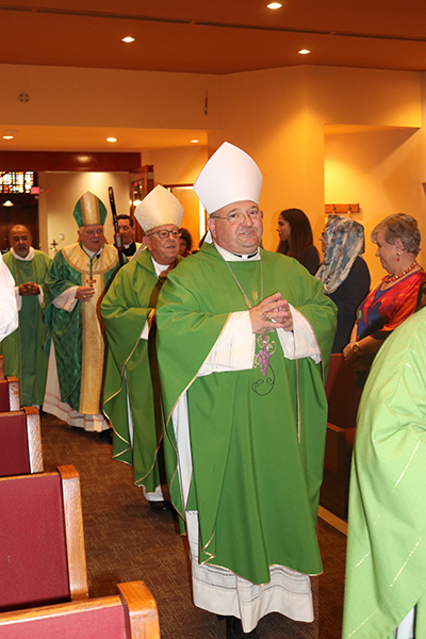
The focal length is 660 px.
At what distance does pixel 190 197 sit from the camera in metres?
9.91

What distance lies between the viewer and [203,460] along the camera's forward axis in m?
2.38

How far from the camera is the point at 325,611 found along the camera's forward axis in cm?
266

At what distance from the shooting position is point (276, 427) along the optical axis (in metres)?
2.41

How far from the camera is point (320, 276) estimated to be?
456cm

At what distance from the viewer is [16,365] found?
6371 millimetres

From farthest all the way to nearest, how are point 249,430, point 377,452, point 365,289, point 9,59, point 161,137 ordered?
point 161,137 → point 9,59 → point 365,289 → point 249,430 → point 377,452

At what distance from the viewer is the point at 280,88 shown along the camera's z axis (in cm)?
802

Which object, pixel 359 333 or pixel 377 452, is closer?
pixel 377 452

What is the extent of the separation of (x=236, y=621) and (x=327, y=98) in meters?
6.84

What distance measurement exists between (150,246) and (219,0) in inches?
118

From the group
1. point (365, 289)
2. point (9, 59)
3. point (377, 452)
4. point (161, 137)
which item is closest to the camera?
point (377, 452)

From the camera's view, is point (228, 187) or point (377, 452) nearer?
point (377, 452)

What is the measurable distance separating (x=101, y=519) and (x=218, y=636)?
1401mm

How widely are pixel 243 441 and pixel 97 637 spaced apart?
1.48 metres

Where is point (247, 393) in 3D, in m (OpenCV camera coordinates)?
(0.13, 0.27, 2.40)

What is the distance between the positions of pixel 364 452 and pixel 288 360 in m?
1.20

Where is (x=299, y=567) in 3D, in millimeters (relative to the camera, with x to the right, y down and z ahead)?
(313, 893, 2391)

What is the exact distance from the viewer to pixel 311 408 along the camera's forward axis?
256cm

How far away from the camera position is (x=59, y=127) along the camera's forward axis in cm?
809

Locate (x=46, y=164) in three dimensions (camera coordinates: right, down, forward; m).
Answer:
(-2.57, -2.39, 10.21)

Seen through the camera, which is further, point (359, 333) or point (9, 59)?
point (9, 59)

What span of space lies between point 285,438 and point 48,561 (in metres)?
1.15
